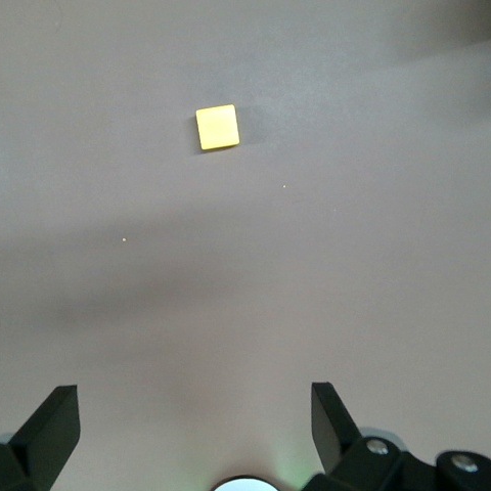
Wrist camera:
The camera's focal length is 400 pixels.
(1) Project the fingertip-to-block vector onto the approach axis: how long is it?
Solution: 36.5 cm
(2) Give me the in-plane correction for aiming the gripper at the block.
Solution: Right by 0.9 cm, up by 17.1 cm
